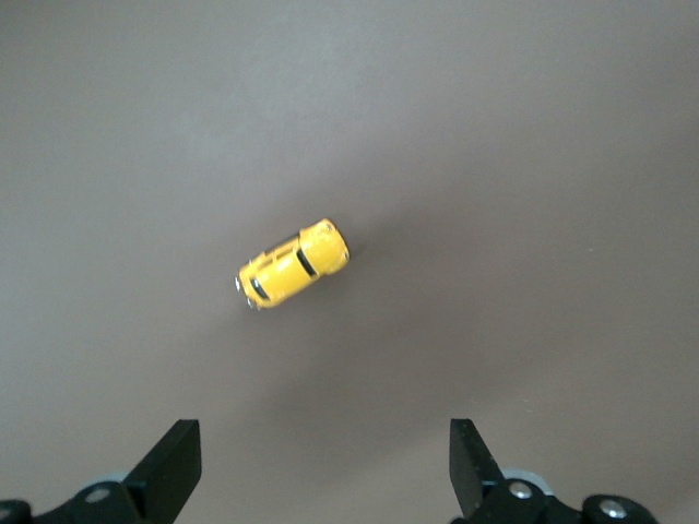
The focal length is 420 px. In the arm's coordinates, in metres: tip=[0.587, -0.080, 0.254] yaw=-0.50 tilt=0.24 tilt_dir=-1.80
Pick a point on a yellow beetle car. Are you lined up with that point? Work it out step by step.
Yellow beetle car: at (314, 253)
Spot straight below the gripper: (324, 256)
Offset right in the picture ≈ -0.009 m
Offset up in the picture ≈ 0.003 m
Picture right, in the arm's axes = (cos(yaw), sin(yaw)) = (cos(-0.50), sin(-0.50)) = (0.878, -0.479)
Picture up, in the arm's axes = (-sin(yaw), cos(yaw)) = (0.479, 0.878)
Move = offset right × picture right + offset up × picture up = -0.009 × (0.878, -0.479) + 0.003 × (0.479, 0.878) = (-0.006, 0.007) m
Goal = tip + move = (0.587, -0.080) + (-0.006, 0.007) = (0.581, -0.073) m
Distance to move = √((-0.006)² + 0.007²) = 0.009 m
Lined up (within 0.02 m)? 0.009 < 0.02, so yes
